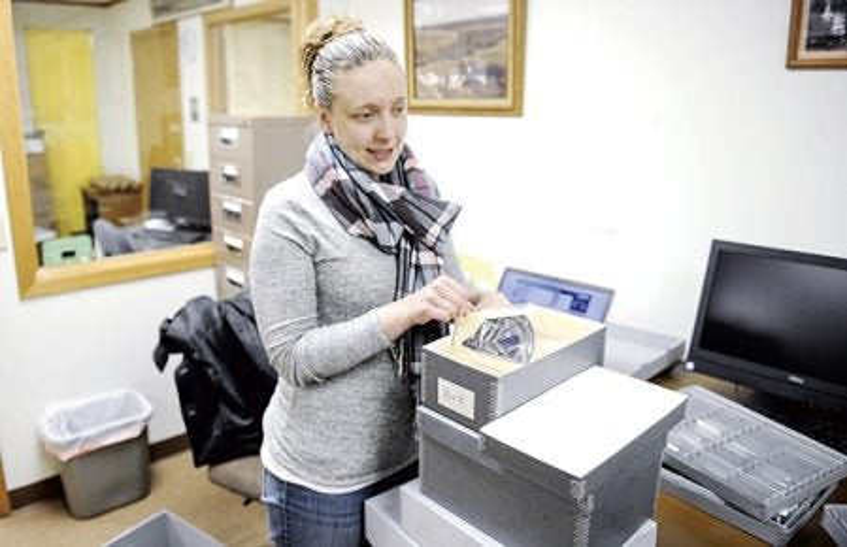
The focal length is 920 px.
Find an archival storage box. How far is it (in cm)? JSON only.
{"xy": [504, 378], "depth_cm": 126.1}
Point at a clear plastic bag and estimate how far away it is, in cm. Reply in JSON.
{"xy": [93, 423], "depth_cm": 281.9}
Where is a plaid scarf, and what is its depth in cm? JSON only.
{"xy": [389, 225], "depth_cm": 146.0}
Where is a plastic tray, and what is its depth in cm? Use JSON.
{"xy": [749, 457], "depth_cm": 157.0}
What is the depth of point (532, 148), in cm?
240.0
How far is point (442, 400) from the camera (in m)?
1.343
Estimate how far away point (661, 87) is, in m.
2.085
